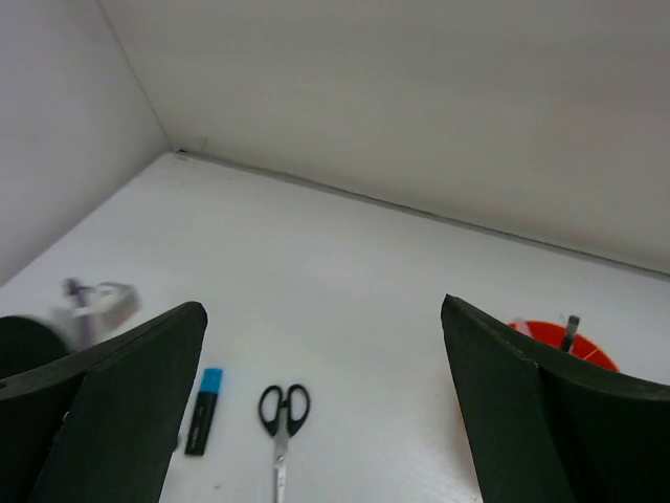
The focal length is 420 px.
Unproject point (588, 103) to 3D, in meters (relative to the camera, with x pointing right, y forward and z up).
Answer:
(0.299, 0.485, 0.179)

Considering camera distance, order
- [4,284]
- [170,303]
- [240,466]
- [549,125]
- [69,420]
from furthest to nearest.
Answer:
[4,284], [170,303], [549,125], [240,466], [69,420]

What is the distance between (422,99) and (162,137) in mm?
637

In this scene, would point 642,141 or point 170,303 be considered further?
point 170,303

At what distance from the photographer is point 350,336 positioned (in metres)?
0.564

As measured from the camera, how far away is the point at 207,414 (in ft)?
1.629

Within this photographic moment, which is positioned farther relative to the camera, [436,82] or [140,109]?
[140,109]

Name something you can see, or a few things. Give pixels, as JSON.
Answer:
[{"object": "container", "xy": [571, 346]}]

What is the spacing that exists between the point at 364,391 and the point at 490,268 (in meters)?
0.268

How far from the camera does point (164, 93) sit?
0.833 metres

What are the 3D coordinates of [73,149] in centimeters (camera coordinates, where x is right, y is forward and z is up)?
(-49.7, 77.3, 19.8)

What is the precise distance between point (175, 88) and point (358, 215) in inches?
17.60

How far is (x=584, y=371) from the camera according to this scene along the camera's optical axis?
8.0 centimetres

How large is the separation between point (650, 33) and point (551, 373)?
0.500m

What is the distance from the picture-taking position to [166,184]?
2.731 ft

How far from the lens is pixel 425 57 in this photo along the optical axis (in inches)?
21.09

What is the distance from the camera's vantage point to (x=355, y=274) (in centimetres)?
63.6

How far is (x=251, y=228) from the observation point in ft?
2.369
